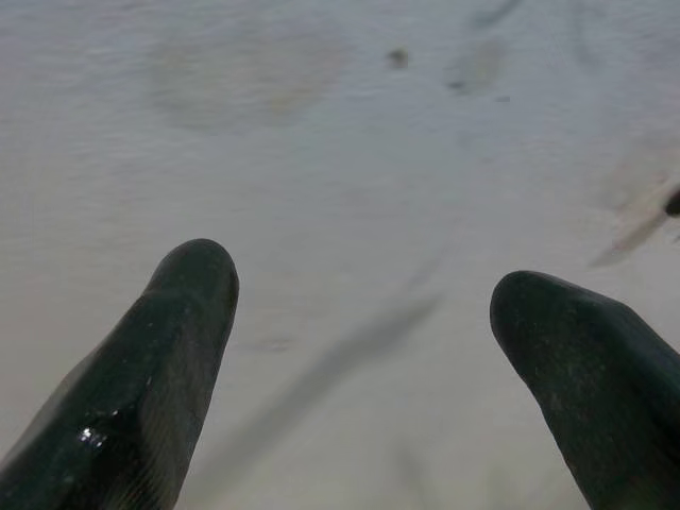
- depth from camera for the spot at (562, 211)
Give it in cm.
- roughly 27.9 centimeters
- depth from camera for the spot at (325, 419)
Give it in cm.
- roughly 35.4 centimeters
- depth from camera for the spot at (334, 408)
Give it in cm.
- roughly 34.7 centimeters
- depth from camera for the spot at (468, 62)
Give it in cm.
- roughly 19.7 centimeters
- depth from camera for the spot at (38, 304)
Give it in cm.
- roughly 20.8 centimeters
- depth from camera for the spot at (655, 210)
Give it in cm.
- roughly 30.7 centimeters
